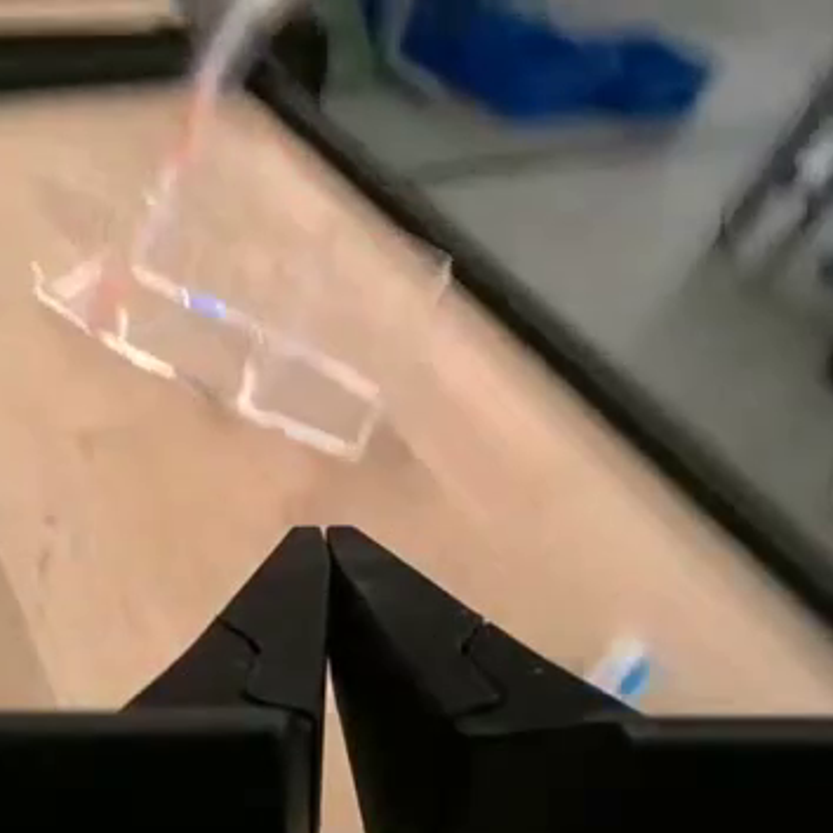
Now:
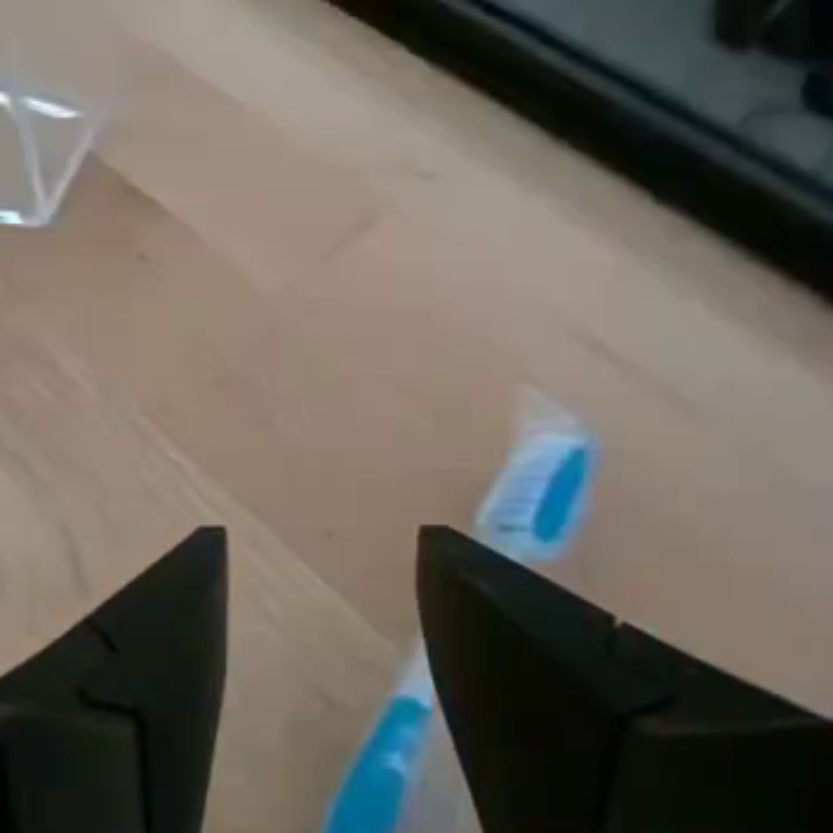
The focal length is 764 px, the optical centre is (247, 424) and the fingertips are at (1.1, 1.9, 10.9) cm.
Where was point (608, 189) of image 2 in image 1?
[686, 518]
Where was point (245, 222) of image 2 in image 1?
[471, 486]
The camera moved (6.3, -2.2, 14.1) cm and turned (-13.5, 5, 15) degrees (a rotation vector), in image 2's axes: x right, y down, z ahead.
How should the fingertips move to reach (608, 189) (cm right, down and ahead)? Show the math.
Same point in image 1: (686, 518)
Lens distortion: small
With the camera's turn undone = (686, 518) rotated by (13.5, -5, -15) degrees = (594, 234)
Shift in y = 234 − 189 = 45 px
Pixels from centre = 234 − 424 = -190 px
Depth = (focal length × move down − pixels from centre × move ahead) / shift = (764 × (-2.2) − (-190) × 14.1) / 45 = (-1680.8 − (-2679)) / 45 = 998.2 / 45 = 22.2 cm
Right of the camera = (x − centre x) × depth / focal length = (608 − 247) × 22.2 / 764 = 10.5 cm
Down from the camera = (y − centre y) × depth / focal length = (189 − 424) × 22.2 / 764 = -6.8 cm
From the fingertips = (right, down, depth) − fingertips = (10.5, -6.8, 22.2) − (1.1, 1.9, 10.9) = (9.4, -8.7, 11.3) cm
Between the fingers? no
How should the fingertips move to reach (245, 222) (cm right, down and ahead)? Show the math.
Same point in image 1: (471, 486)
Lens distortion: small
With the camera's turn undone = (471, 486) rotated by (13.5, -5, -15) degrees = (389, 256)
Shift in x = 389 − 245 = 144 px
Pixels from centre = 389 − 247 = 142 px
Depth = (focal length × move right − pixels from centre × move ahead) / shift = (764 × 6.3 − 142 × 14.1) / 144 = (4813.2 − 2002.2) / 144 = 2811 / 144 = 19.5 cm
Right of the camera = (x − centre x) × depth / focal length = (245 − 247) × 19.5 / 764 = -0.1 cm
Down from the camera = (y − centre y) × depth / focal length = (222 − 424) × 19.5 / 764 = -5.2 cm
From the fingertips = (right, down, depth) − fingertips = (-0.1, -5.2, 19.5) − (1.1, 1.9, 10.9) = (-1.2, -7.1, 8.6) cm
Between the fingers? no
